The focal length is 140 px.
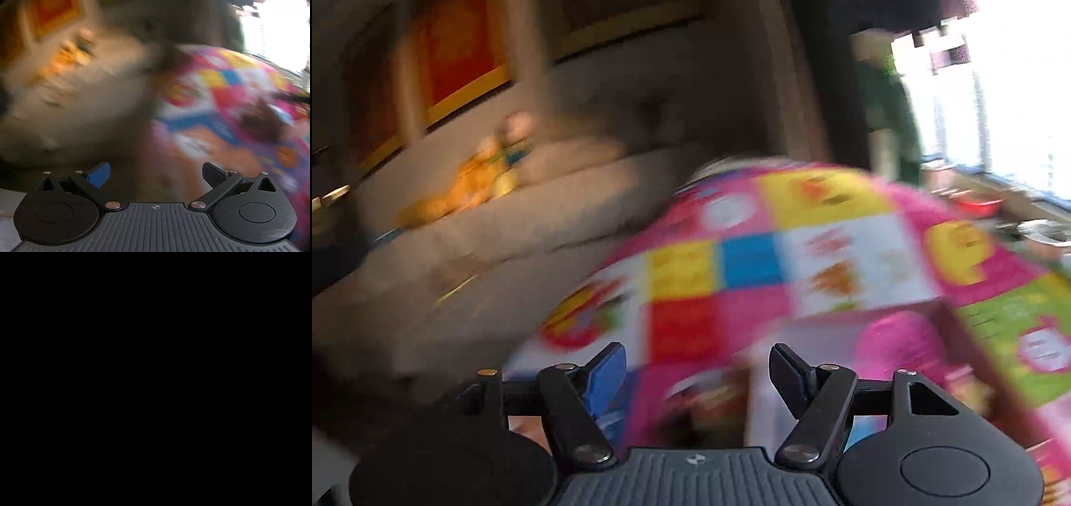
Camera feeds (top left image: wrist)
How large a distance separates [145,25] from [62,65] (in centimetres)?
100.3

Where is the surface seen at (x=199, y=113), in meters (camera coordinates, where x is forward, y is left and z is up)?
(0.484, -0.146, 0.047)

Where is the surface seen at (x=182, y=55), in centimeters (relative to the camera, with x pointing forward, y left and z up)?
(81.7, -16.0, 45.2)

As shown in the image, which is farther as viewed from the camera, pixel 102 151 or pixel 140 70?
pixel 140 70

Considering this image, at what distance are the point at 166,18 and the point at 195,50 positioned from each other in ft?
2.40

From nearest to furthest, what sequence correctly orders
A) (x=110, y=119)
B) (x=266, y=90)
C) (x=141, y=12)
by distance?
(x=266, y=90) → (x=110, y=119) → (x=141, y=12)

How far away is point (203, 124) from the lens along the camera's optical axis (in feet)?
1.47

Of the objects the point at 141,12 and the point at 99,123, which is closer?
the point at 99,123

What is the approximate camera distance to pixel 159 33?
3.796 feet

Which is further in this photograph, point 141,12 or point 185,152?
point 141,12

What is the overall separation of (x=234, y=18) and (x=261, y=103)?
141.6 cm

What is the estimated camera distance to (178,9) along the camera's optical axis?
3.485 feet

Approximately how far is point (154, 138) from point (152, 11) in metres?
1.32

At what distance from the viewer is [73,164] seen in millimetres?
1052

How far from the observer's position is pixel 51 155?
962 millimetres

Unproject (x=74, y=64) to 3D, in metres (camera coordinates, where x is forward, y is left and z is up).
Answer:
(1.197, 0.834, 0.638)

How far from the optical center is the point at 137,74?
4.127 ft

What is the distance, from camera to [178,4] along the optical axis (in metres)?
1.03

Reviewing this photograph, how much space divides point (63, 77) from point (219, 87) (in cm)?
145.6

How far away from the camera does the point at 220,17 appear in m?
0.73

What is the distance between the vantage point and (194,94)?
51.8 centimetres

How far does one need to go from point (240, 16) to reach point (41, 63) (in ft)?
8.04

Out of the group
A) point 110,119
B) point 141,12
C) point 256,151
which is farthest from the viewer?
point 141,12
